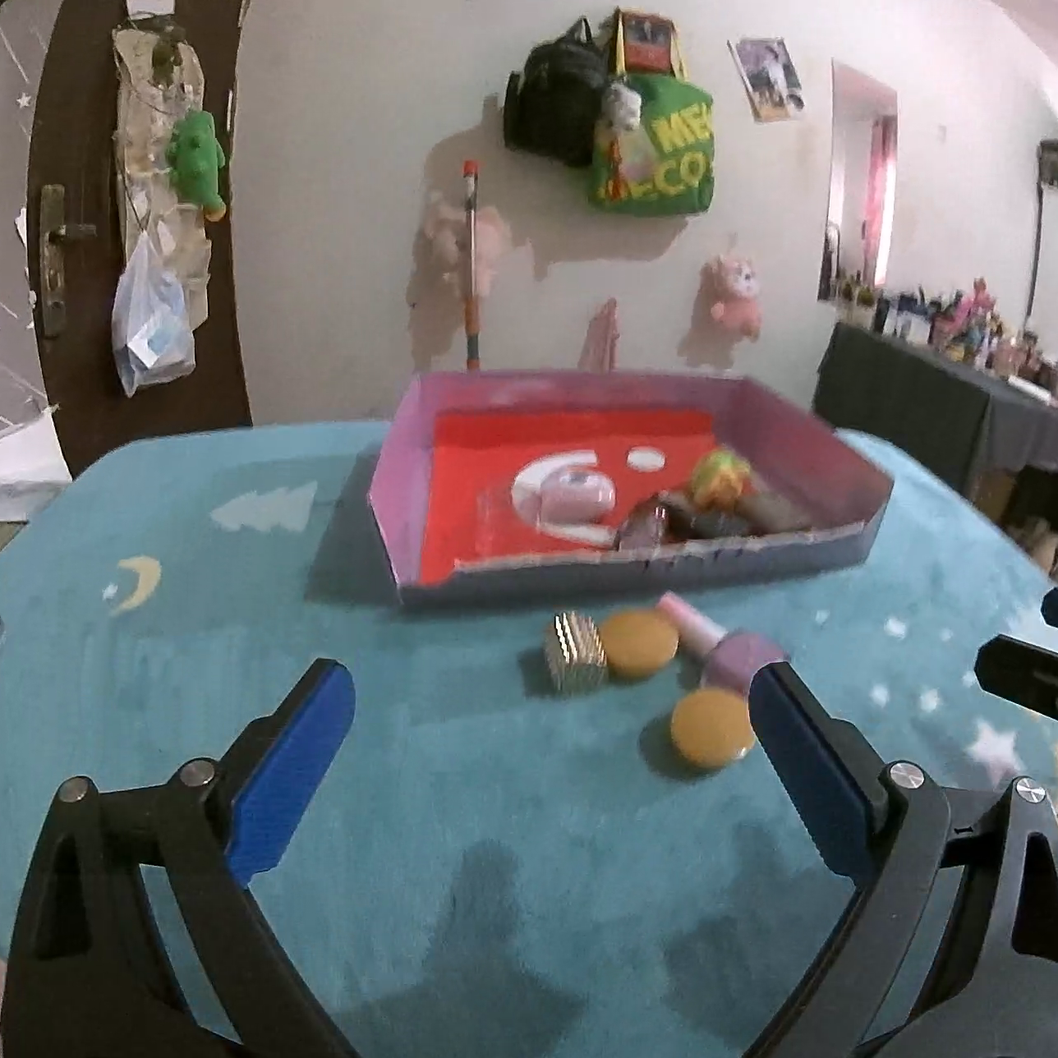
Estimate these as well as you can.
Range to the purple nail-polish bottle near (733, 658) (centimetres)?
21.7 cm
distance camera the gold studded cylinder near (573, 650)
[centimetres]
21.7 cm
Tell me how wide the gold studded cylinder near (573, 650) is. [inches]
1.0 in
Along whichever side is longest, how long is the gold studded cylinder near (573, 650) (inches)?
1.5 in
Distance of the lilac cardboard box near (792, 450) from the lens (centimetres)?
39.2 cm
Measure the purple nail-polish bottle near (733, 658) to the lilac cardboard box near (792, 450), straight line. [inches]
9.7 in
